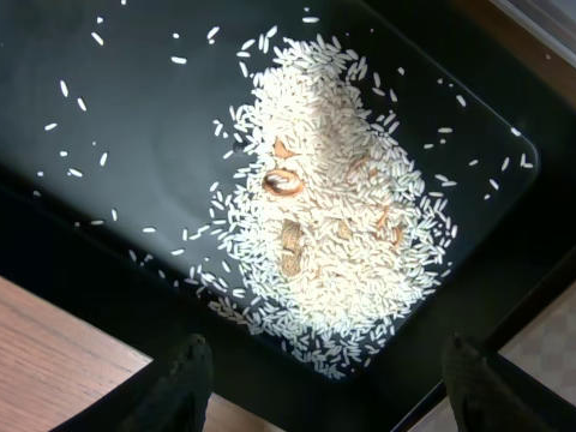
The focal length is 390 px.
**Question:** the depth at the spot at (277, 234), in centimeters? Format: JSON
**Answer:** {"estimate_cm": 19.5}

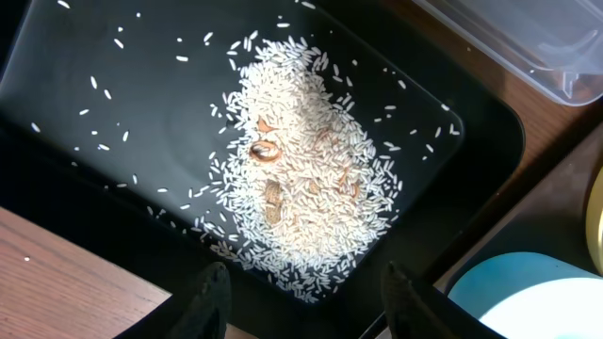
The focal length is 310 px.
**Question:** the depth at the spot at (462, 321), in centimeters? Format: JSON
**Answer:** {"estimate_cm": 5.8}

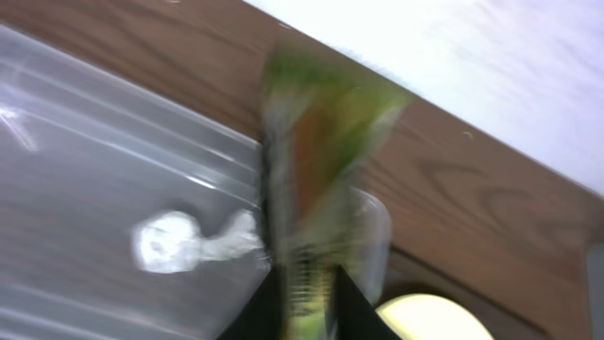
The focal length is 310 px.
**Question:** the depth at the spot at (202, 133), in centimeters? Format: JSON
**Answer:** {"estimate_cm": 28.8}

